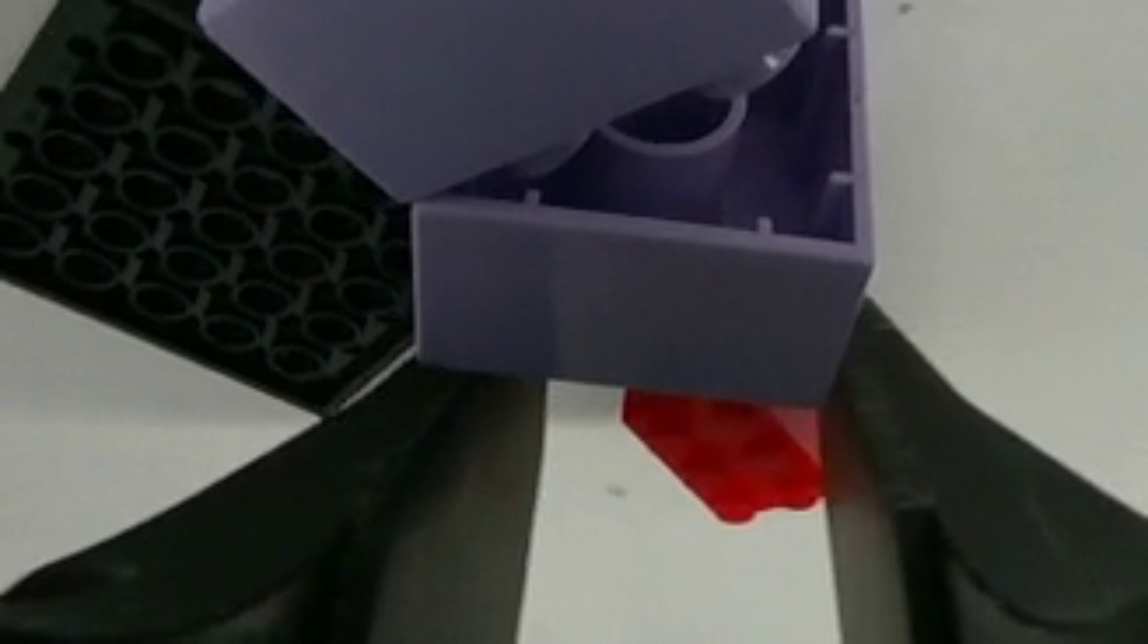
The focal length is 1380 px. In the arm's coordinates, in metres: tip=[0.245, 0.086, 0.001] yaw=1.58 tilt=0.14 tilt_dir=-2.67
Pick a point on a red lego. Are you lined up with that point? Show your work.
Red lego: at (743, 460)
Spot straight below the gripper: (675, 319)
Gap right in the picture ~ 0.008 m
Gap up in the picture ~ -0.008 m
Picture right, in the arm's axes = (cos(yaw), sin(yaw)) = (cos(1.58), sin(1.58)) = (-0.009, 1.000)
Picture up, in the arm's axes = (-sin(yaw), cos(yaw)) = (-1.000, -0.009)
Move = gap right * picture right + gap up * picture up = 0.008 * (-0.009, 1.000) + (-0.008) * (-1.000, -0.009) = (0.008, 0.008) m
New position = tip + move = (0.245, 0.086) + (0.008, 0.008) = (0.253, 0.094) m
Length of the move = sqrt(0.008**2 + 0.008**2) = 0.011 m
Lined up (within 0.02 m)? 0.011 < 0.02, so yes
